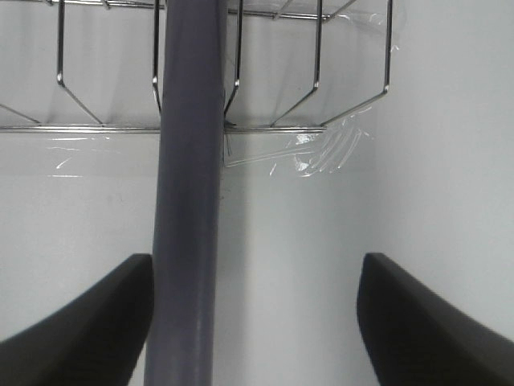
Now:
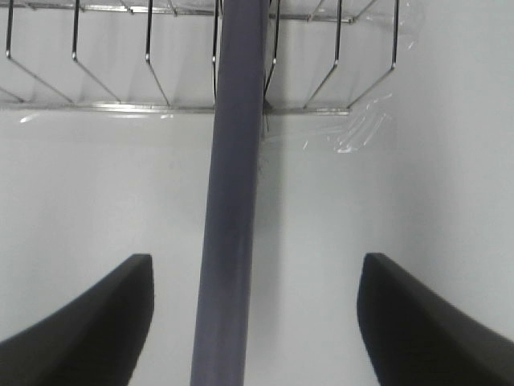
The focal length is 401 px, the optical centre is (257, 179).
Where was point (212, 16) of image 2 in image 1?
[152, 10]
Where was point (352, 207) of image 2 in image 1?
[327, 239]
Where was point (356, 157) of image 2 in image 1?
[332, 181]
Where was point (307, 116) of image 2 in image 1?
[275, 134]
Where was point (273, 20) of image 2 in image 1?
[234, 18]
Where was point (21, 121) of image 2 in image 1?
out of view
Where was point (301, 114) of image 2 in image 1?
[267, 132]
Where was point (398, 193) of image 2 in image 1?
[378, 220]
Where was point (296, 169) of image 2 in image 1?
[263, 197]
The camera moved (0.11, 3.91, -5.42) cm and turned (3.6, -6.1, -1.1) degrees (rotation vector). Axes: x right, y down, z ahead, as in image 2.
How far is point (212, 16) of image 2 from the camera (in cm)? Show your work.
Match in image 1: (152, 10)
Lens distortion: small
Corrected for the turn = (152, 10) rotated by (-3.6, 6.1, 1.1) degrees = (201, 41)
Shift in y = 41 − 16 = 25 px
Pixels from centre = 41 − 179 = -138 px
Depth = (focal length × move down − pixels from centre × move ahead) ÷ shift = (401 × 3.91 − (-138) × (-5.42)) ÷ 25 = (1567.91 − 747.96) ÷ 25 = 819.95 ÷ 25 = 32.8 cm
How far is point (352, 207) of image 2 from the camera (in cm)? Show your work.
Match in image 1: (327, 239)
Lens distortion: small
Corrected for the turn = (327, 239) rotated by (-3.6, 6.1, 1.1) degrees = (372, 269)
Shift in y = 269 − 207 = 62 px
Pixels from centre = 269 − 179 = 90 px
Depth = (focal length × move down − pixels from centre × move ahead) ÷ shift = (401 × 3.91 − 90 × (-5.42)) ÷ 62 = (1567.91 − (-487.8)) ÷ 62 = 2055.71 ÷ 62 = 33.2 cm
